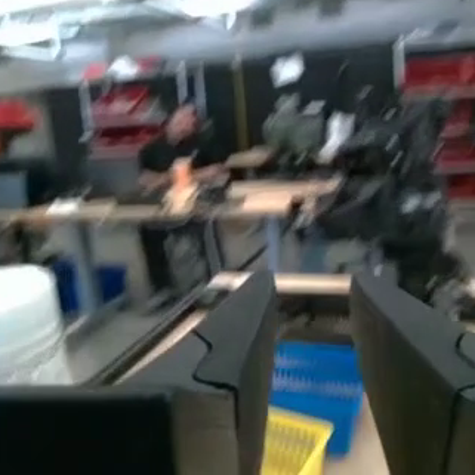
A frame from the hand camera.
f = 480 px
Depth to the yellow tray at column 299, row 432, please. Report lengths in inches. 15.9
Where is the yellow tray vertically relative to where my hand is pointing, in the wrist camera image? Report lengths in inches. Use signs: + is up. -10.1
